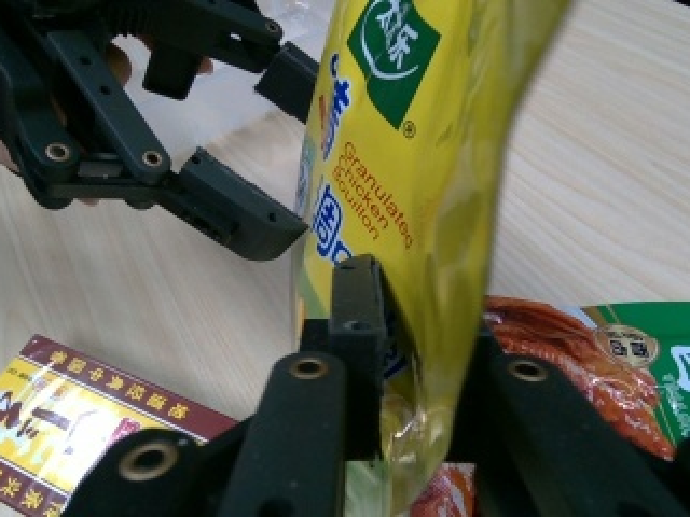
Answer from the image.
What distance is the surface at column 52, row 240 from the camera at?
11.0 inches
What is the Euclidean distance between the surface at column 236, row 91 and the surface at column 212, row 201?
8.8 inches
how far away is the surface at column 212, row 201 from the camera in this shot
5.3 inches
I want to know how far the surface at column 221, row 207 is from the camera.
5.3 inches
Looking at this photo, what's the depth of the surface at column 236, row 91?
13.0 inches
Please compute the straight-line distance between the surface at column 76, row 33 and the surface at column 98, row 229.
6.9 inches
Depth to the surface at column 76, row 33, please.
5.1 inches
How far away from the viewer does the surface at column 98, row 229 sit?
11.1 inches
